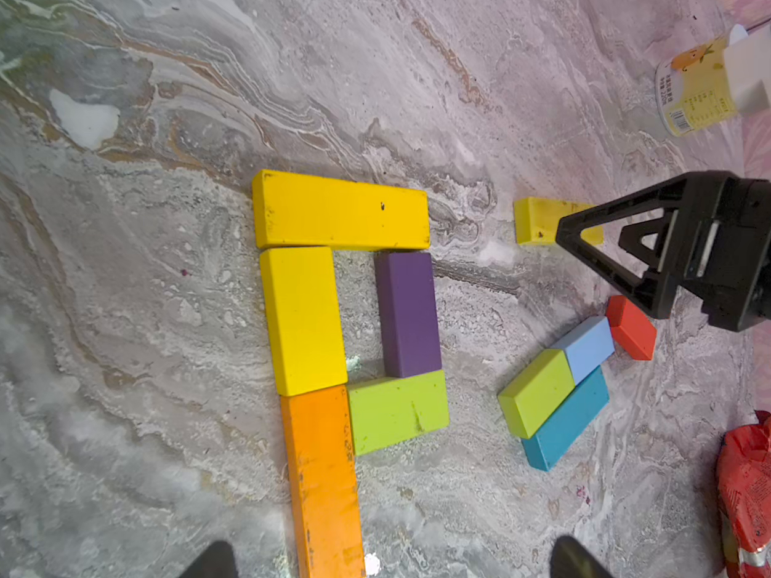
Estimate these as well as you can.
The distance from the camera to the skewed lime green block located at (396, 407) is 210 mm.
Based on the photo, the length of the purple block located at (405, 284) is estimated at 60 mm.
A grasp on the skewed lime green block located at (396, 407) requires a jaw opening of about 30 mm.
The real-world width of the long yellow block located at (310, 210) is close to 31 mm.
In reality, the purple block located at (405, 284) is 31 mm wide.
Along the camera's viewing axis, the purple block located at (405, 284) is 216 mm out.
